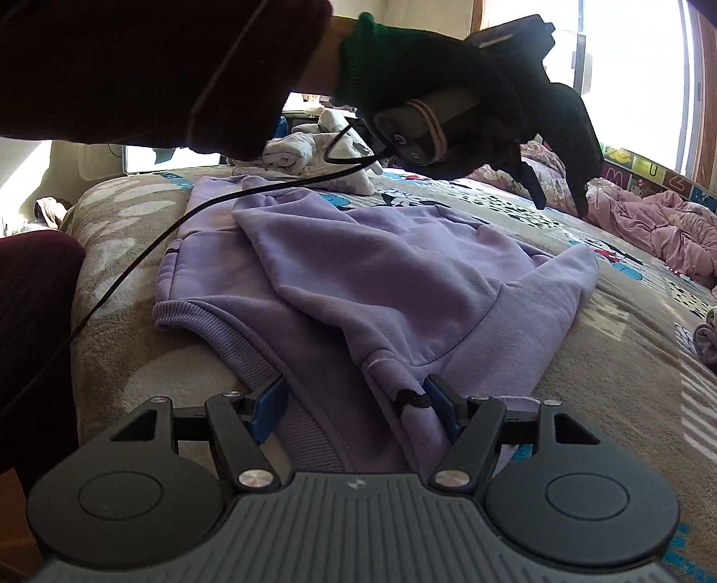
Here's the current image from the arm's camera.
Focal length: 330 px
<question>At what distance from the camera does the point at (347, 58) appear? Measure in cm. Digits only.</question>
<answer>15.8</answer>
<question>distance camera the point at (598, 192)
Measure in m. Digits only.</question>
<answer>1.082</answer>
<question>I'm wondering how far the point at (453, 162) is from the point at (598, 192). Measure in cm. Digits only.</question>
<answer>137.0</answer>
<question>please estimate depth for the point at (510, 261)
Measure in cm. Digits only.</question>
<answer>32.8</answer>
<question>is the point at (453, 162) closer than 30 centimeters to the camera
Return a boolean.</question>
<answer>true</answer>
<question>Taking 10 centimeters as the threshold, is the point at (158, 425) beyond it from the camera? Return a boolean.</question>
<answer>false</answer>
